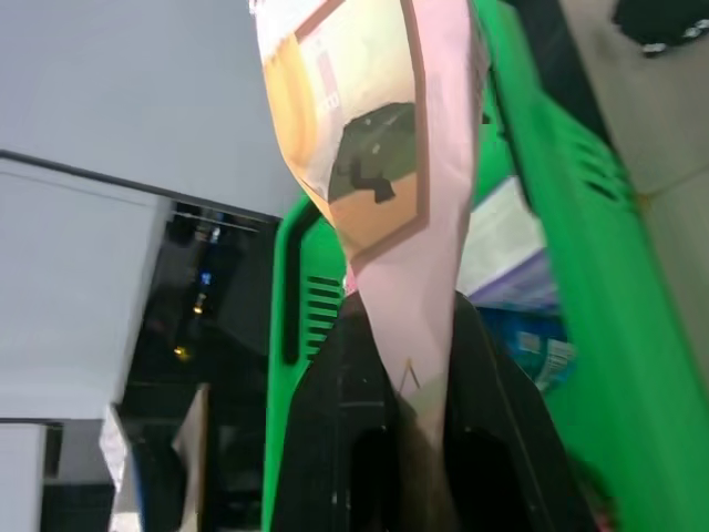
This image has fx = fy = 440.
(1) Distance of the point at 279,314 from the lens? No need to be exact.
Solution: around 38 cm
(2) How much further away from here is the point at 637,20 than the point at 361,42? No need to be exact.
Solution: around 18 cm
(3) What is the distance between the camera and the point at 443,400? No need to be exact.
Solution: around 6 cm
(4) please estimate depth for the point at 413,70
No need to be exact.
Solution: around 7 cm
